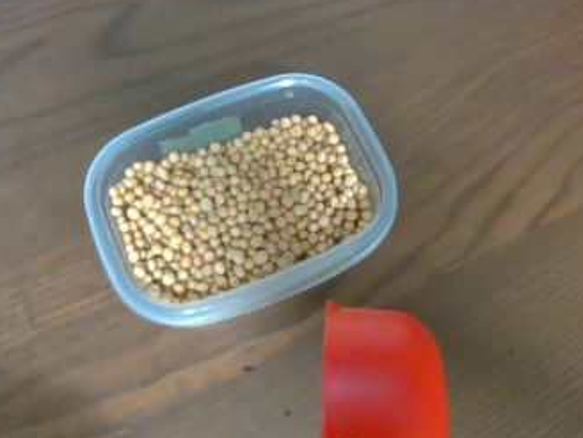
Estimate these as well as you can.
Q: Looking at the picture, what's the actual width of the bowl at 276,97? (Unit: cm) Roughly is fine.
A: That'd be about 16 cm.
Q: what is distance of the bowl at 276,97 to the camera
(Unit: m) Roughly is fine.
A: The depth is 0.33 m.
